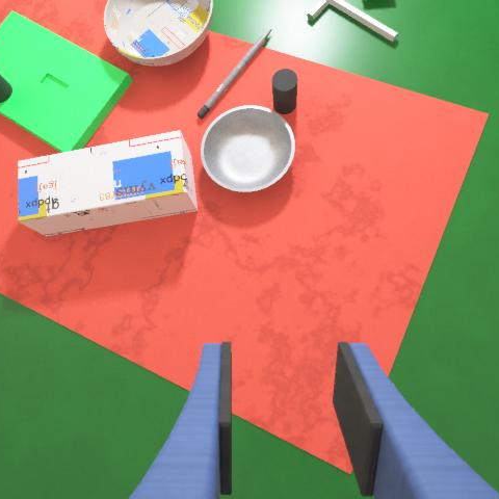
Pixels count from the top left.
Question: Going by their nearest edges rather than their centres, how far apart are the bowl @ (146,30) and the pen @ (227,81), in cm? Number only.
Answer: 4.1

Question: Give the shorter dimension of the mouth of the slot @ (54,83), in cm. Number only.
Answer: 1.3

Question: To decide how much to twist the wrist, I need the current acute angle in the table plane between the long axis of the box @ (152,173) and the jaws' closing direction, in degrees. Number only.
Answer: 7

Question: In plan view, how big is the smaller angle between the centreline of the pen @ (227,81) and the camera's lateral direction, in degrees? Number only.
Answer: 53

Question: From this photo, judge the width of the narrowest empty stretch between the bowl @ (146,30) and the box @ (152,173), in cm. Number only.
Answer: 9.0

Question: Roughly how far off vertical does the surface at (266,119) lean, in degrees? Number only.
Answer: 38

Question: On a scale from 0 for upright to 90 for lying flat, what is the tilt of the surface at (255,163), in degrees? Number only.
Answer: 90

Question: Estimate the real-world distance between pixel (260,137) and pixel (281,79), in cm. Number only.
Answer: 5.6

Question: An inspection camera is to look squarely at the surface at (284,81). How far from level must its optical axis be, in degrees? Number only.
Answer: 90

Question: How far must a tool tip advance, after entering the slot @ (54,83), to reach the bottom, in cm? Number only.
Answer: 0.3

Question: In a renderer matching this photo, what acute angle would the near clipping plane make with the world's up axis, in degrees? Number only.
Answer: 75

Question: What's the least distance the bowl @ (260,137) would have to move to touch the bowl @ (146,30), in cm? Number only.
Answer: 7.5

